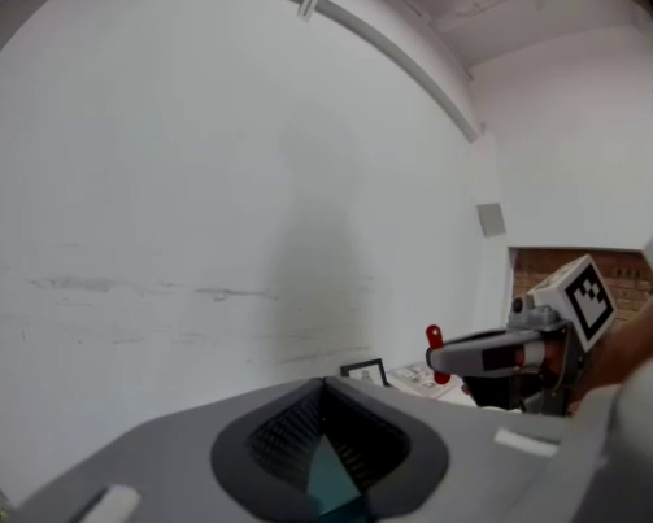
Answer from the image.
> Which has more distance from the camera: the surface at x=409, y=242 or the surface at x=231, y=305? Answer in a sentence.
From the camera's viewpoint, the farther of the surface at x=231, y=305 and the surface at x=409, y=242 is the surface at x=409, y=242.
